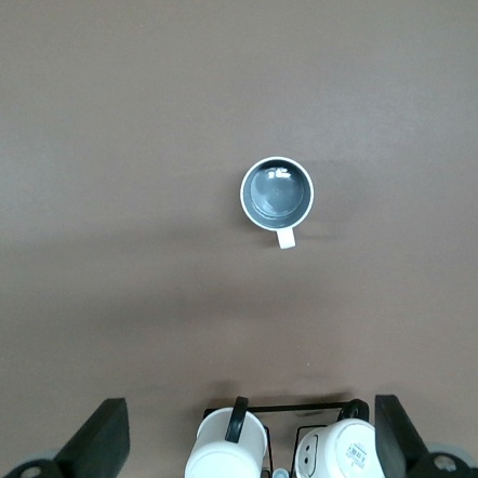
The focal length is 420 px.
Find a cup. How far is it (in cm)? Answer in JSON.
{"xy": [225, 461], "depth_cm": 48.6}
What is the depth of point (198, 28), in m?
0.53
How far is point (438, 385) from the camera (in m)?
0.61
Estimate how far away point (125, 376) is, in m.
0.62
